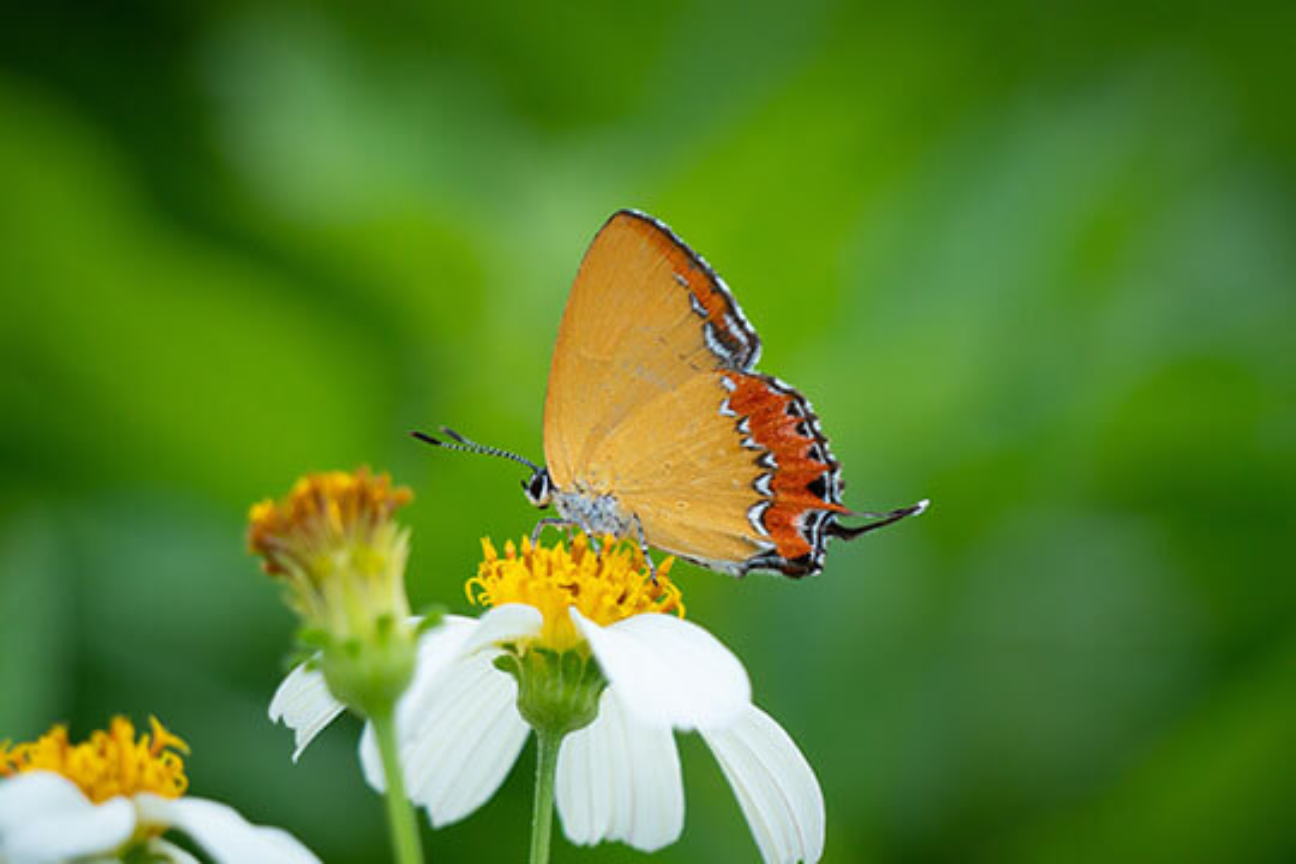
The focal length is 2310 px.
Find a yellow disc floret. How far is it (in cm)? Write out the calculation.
Position in the image: (574, 584)
Edges: (471, 579), (678, 591)
Apparent span = sqrt((678 - 471)**2 + (591 - 579)**2) = 207 px
Real span ~ 1.1 cm
Depth = focal length * real span / apparent span = 2310 * 1.1 / 207 = 12.3 cm
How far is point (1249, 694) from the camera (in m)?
0.173
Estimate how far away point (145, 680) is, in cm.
17.2
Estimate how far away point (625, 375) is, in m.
0.145
